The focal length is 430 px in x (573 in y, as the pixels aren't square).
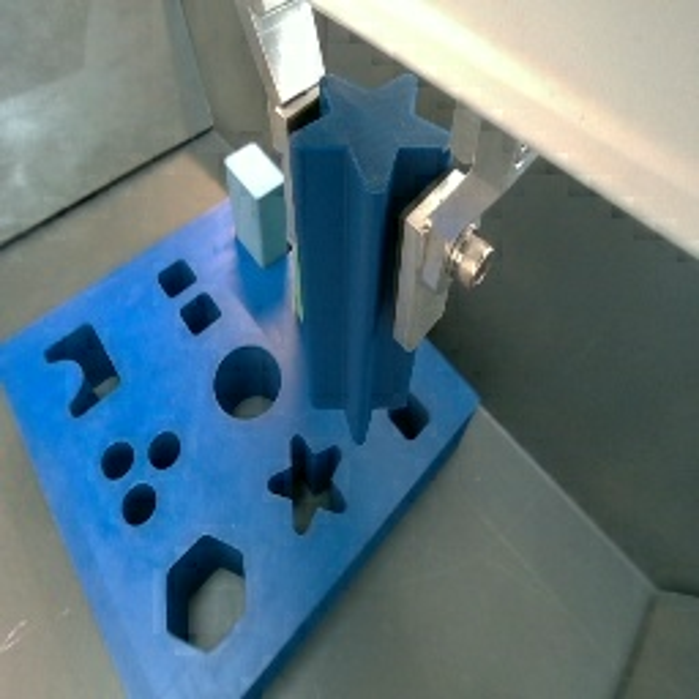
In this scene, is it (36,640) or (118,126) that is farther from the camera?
(118,126)

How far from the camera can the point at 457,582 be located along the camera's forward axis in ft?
0.910

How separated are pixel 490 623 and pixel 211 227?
0.954 feet

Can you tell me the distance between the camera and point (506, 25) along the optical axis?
0.069 metres

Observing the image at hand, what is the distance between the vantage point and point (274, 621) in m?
0.215

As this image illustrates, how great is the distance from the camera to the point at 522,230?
0.279 metres

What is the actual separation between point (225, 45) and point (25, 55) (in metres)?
0.177

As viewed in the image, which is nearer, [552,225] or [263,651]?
[263,651]

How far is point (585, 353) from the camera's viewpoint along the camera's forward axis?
27.4 centimetres

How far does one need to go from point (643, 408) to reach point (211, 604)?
280mm

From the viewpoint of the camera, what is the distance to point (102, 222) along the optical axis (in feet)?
1.317

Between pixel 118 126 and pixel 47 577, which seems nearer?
pixel 47 577

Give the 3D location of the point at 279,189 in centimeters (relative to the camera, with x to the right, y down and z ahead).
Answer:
(-4.2, -8.1, 28.9)

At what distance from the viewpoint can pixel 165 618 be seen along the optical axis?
212mm

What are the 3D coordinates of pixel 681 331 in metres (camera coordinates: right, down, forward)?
(0.188, -0.007, 0.233)

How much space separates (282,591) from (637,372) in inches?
9.01

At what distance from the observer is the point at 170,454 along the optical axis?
267mm
